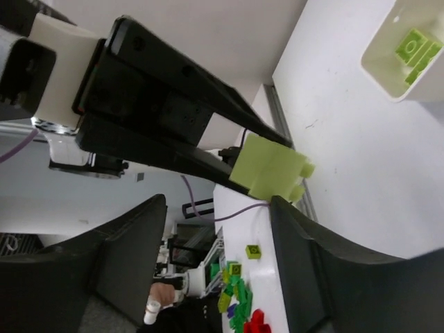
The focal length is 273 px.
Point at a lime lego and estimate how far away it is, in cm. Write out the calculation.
Location: (270, 167)
Edges: (260, 199), (283, 145)
Apparent size = sqrt((283 - 260)**2 + (199 - 145)**2) = 59 px
True size ~ 3.6 cm
Distance = focal length * true size / apparent size = 273 * 3.6 / 59 = 16.7 cm
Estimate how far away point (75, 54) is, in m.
0.156
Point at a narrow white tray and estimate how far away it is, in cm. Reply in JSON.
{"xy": [389, 77], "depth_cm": 32.1}
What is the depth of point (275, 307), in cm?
58.9
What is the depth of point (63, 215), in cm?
286.2
